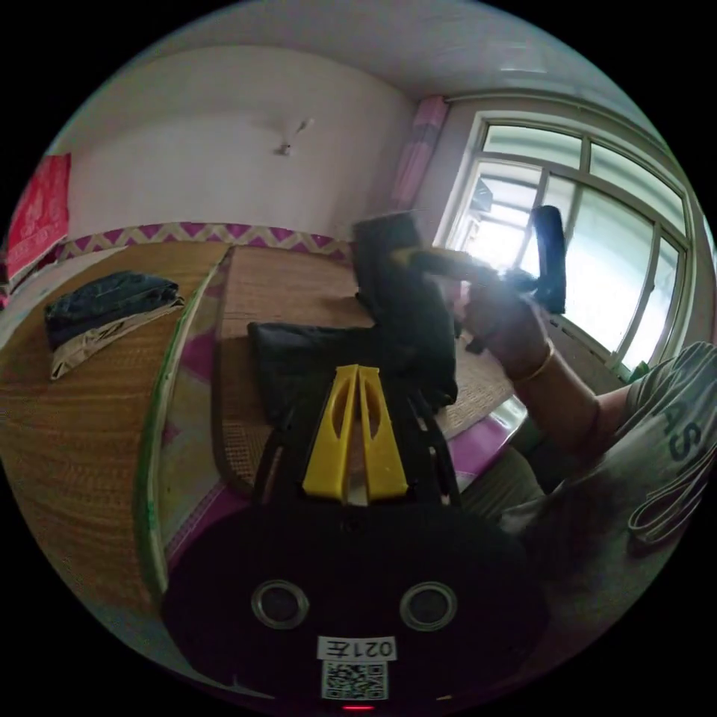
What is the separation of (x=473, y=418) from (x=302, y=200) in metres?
2.07

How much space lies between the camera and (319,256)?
171.8 centimetres

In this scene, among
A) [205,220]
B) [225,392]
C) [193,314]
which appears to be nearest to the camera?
[225,392]

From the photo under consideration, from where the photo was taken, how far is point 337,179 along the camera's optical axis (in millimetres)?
1503

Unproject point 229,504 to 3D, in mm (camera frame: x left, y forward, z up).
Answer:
(158, 189, -166)

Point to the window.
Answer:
[597, 246]

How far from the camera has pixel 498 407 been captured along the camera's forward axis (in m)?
0.52

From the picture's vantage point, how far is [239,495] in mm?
202

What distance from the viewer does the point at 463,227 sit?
1563mm

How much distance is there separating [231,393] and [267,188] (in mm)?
1910

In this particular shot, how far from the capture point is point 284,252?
1487 millimetres

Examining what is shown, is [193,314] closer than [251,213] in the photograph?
Yes

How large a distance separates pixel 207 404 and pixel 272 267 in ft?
3.21

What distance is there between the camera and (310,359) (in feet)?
1.40

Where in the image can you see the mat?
(291, 284)

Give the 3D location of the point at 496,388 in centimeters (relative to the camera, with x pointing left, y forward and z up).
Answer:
(-42.6, 59.8, -7.7)

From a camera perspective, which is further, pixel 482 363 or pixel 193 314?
pixel 482 363

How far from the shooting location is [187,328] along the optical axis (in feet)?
1.31

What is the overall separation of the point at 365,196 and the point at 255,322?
6.503 ft
